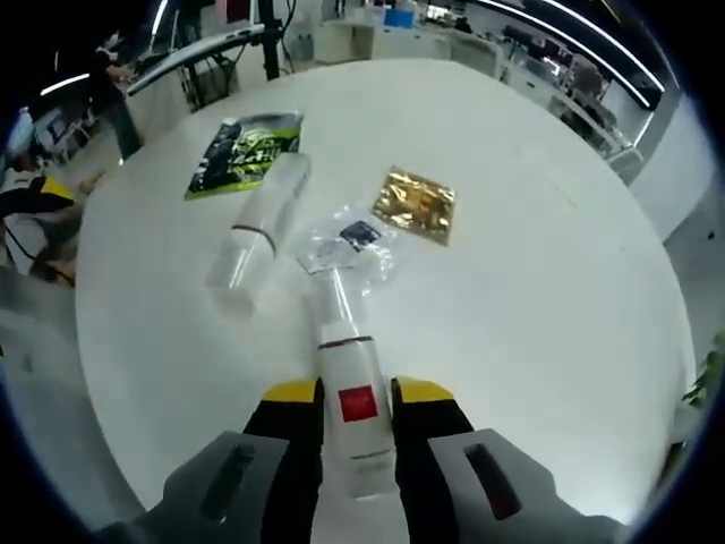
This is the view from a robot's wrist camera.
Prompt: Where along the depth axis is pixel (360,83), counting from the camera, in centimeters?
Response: 33.3 cm

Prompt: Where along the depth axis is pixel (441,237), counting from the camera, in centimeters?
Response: 17.6 cm

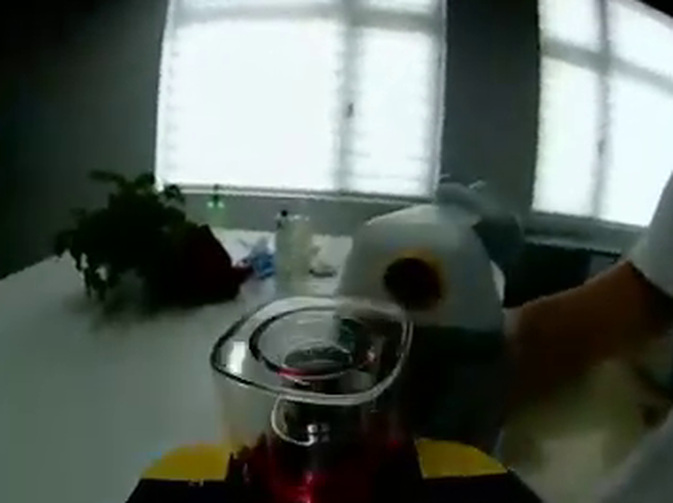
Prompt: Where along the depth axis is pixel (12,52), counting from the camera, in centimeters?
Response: 203.2 cm

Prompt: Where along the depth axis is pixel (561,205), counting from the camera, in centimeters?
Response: 246.5 cm

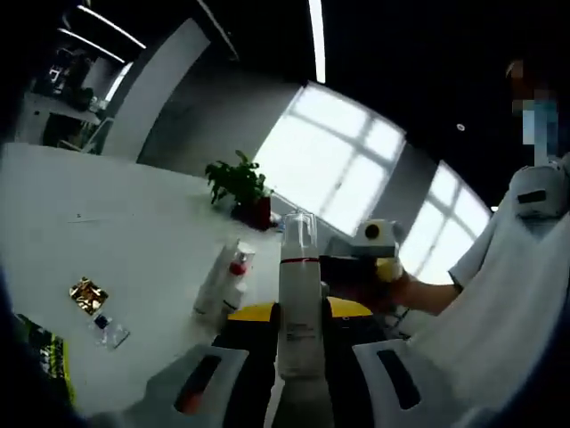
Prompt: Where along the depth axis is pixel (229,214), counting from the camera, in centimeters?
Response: 110.2 cm

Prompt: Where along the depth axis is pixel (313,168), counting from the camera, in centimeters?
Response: 253.4 cm

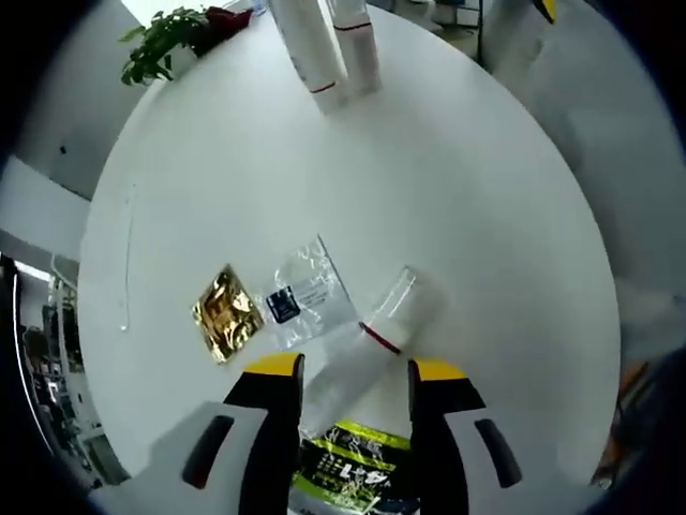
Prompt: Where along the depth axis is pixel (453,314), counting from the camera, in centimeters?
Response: 13.3 cm

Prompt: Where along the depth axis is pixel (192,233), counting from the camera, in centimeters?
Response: 19.8 cm

